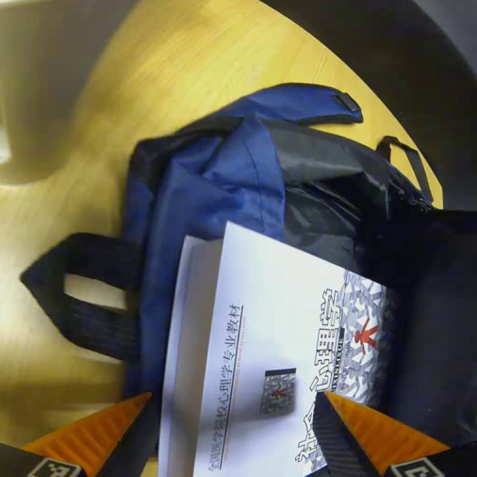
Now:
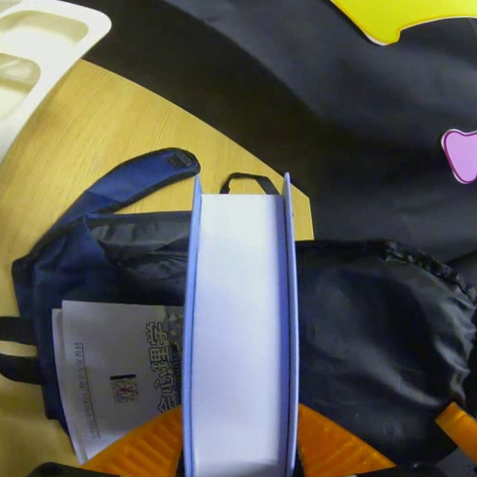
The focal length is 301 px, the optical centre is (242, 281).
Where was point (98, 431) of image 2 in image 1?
[204, 440]
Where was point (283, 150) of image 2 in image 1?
[434, 128]
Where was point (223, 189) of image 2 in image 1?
[380, 150]
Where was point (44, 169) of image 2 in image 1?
[193, 59]
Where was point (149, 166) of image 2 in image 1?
[316, 96]
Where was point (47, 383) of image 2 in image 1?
[143, 357]
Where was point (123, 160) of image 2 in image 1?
[287, 81]
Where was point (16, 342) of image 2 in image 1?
[100, 281]
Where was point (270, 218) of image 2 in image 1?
moved
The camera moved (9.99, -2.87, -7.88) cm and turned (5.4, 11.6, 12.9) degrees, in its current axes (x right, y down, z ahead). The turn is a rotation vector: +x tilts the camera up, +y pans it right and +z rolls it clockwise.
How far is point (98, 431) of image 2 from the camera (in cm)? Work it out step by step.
Match in image 1: (204, 440)
Lens distortion: too large to triangulate
Estimated depth ≈ 21.0 cm
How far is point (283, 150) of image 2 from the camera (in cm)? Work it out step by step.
Match in image 1: (434, 128)
Lens distortion: too large to triangulate
Estimated depth ≈ 53.3 cm
